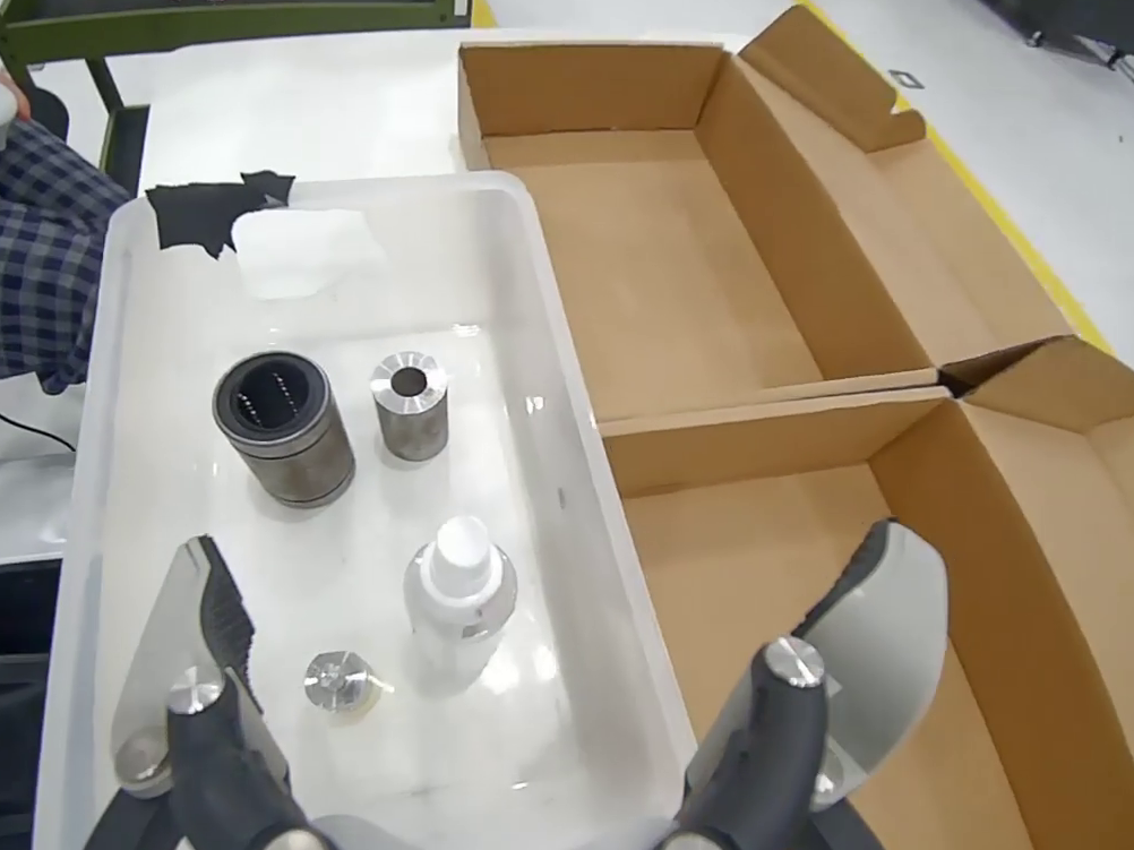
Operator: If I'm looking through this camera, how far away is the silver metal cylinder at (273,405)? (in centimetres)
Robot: around 26.9cm
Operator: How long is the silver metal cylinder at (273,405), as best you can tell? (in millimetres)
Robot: around 79mm
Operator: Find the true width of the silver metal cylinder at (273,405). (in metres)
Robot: around 0.048m
